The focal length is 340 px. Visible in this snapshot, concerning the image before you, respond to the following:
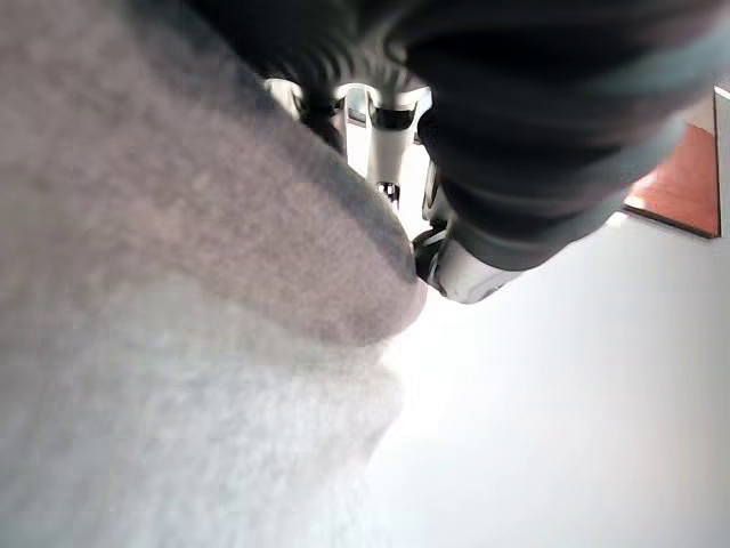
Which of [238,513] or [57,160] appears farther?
[238,513]

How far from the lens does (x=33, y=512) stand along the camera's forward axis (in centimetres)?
6.9

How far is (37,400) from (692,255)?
1.218m

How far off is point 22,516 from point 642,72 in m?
0.133

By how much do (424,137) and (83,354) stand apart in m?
0.094

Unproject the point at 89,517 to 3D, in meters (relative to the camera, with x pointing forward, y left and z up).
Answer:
(0.076, 0.063, -0.052)

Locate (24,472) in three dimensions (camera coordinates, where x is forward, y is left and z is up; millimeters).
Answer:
(71, 74, -40)

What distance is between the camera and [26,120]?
7.3 centimetres

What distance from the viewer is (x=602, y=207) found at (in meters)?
0.066

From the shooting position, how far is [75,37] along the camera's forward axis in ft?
0.231

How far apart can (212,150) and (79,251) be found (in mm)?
42

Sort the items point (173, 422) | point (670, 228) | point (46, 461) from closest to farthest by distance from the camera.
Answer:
point (46, 461) → point (173, 422) → point (670, 228)

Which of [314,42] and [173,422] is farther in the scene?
[173,422]

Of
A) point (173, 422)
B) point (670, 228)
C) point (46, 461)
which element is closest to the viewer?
point (46, 461)

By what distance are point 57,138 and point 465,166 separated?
88 mm

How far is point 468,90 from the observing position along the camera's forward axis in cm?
5.4

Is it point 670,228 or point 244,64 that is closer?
point 244,64

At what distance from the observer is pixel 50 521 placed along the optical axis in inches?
2.75

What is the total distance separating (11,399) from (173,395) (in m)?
0.034

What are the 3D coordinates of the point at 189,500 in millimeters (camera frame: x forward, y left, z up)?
(93, 50, -59)

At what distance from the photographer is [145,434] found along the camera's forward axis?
9.1 cm

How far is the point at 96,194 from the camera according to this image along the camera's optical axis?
8.6cm

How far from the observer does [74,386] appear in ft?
0.267
